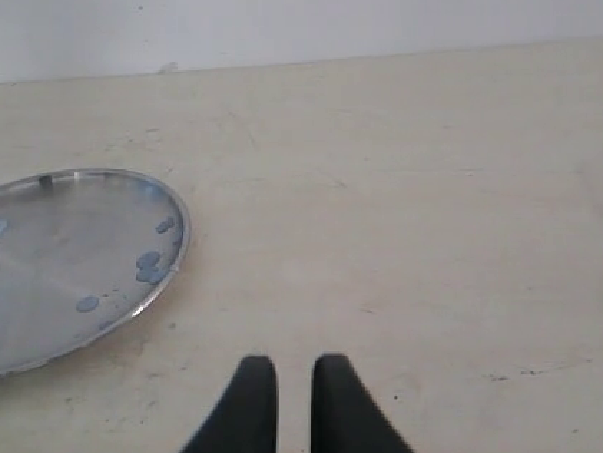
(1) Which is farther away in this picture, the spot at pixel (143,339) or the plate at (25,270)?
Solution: The plate at (25,270)
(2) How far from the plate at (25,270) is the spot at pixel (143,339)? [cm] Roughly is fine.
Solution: About 12 centimetres
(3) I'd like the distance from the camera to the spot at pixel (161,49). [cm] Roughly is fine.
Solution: About 68 centimetres
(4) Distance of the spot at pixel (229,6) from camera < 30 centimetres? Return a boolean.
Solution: False
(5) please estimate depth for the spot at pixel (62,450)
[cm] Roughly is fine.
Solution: About 34 centimetres
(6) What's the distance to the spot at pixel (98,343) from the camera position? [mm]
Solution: About 395 millimetres
